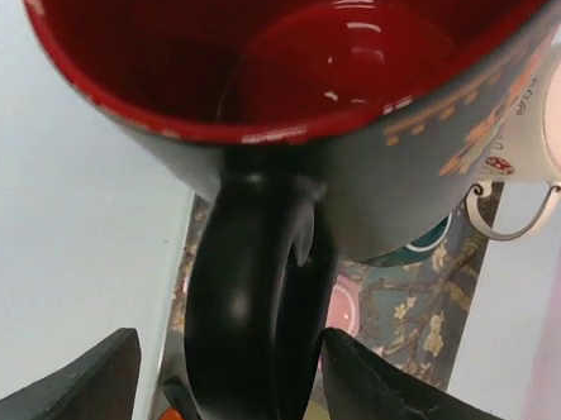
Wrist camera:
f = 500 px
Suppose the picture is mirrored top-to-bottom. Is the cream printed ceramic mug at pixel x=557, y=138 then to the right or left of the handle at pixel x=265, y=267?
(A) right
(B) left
A
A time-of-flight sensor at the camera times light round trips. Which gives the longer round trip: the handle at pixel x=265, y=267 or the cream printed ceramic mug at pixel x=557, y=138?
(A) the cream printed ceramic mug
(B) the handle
A
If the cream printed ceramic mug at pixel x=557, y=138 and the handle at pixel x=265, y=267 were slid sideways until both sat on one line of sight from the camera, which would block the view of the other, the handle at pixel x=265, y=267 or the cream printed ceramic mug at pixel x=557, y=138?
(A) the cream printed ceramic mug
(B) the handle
B
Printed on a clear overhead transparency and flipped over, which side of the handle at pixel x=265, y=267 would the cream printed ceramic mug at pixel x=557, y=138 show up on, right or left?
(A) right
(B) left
B
